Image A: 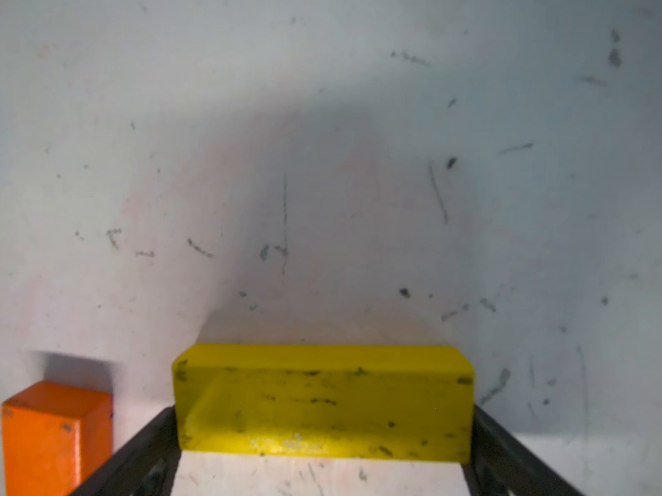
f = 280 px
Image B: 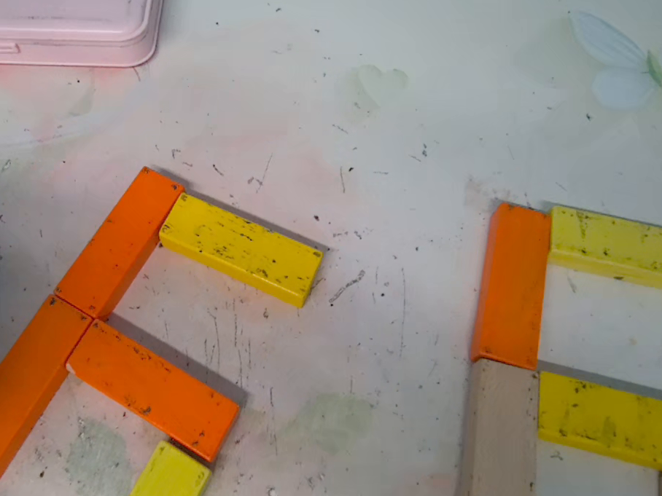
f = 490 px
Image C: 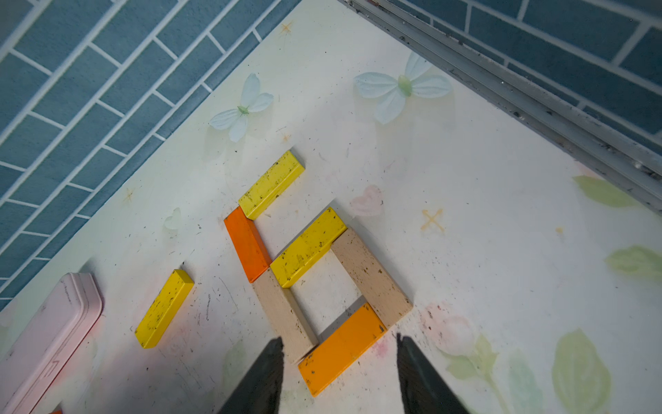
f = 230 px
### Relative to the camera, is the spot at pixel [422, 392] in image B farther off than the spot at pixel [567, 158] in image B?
No.

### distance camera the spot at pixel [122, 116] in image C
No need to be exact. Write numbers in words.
Thirty-eight centimetres.

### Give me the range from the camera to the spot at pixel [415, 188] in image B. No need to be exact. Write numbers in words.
Thirty-three centimetres.

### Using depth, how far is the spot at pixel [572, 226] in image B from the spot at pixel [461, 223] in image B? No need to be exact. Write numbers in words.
Six centimetres.

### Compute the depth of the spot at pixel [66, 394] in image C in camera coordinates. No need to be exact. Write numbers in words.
Thirty-four centimetres.

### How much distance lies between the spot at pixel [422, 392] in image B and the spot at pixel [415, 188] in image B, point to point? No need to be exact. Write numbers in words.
Twelve centimetres.

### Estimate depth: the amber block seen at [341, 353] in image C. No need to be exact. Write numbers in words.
Twenty-one centimetres.

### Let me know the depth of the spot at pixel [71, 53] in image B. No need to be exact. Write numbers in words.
Thirty-two centimetres.

